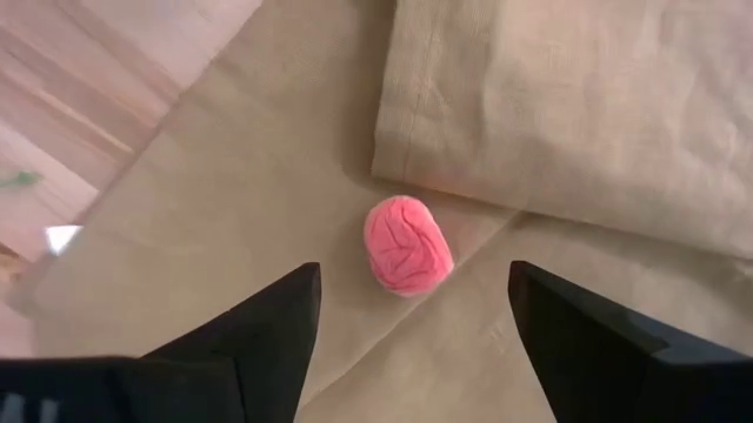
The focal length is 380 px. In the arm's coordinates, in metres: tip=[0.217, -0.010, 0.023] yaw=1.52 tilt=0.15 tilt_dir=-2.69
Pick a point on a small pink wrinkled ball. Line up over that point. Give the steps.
Small pink wrinkled ball: pixel (406, 244)
Where the gripper would land: (419, 251)
Offset right in the picture ~ -0.005 m
Offset up in the picture ~ 0.003 m
Picture right, in the arm's axes = (cos(yaw), sin(yaw)) = (cos(1.52), sin(1.52)) = (0.051, 0.999)
Picture up, in the arm's axes = (-sin(yaw), cos(yaw)) = (-0.999, 0.051)
Move = offset right * picture right + offset up * picture up = -0.005 * (0.051, 0.999) + 0.003 * (-0.999, 0.051) = (-0.003, -0.005) m
Goal = tip + move = (0.217, -0.010) + (-0.003, -0.005) = (0.214, -0.015) m
Length of the move = sqrt((-0.003)**2 + (-0.005)**2) = 0.006 m
Lined up to begin with (within 0.02 m)? 0.006 < 0.02, so yes
